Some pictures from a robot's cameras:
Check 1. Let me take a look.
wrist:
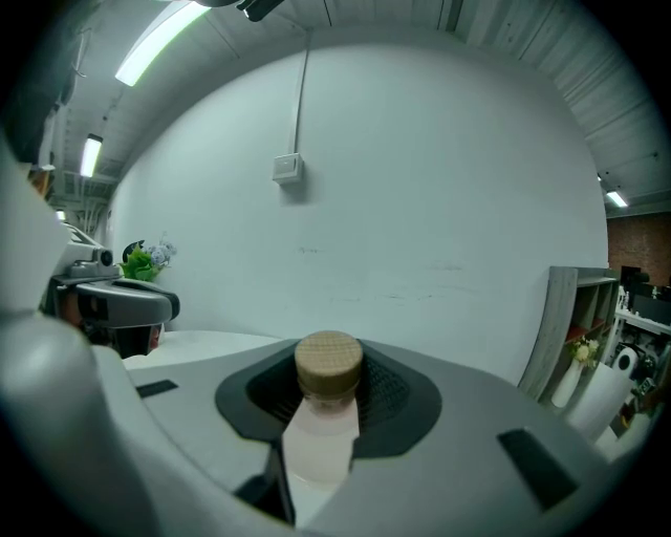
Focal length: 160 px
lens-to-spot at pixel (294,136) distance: 46.6 cm
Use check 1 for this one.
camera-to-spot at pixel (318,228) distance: 47.9 cm
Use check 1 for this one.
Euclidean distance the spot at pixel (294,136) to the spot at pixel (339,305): 60.5 cm
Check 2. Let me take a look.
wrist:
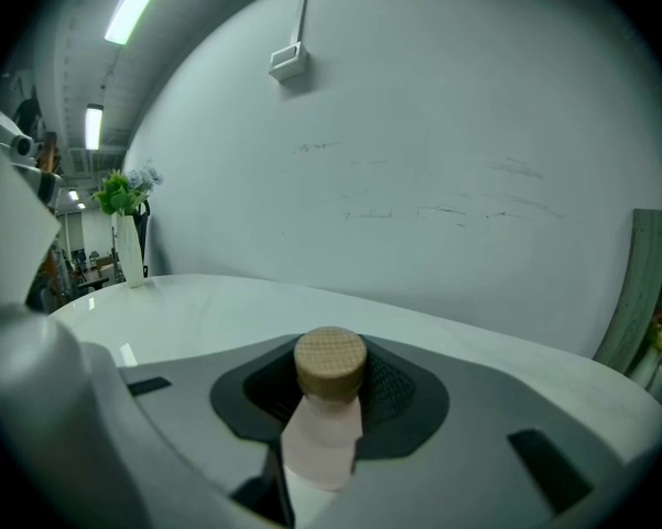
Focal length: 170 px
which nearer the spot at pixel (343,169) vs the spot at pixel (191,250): The spot at pixel (343,169)
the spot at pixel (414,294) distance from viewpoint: 30.6 cm
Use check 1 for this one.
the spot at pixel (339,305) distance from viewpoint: 48.1 cm
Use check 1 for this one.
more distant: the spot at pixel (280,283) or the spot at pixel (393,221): The spot at pixel (280,283)
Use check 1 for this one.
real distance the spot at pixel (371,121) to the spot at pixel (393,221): 36.8 cm
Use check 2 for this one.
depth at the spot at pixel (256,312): 30.3 cm
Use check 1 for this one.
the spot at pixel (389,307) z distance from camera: 45.3 cm
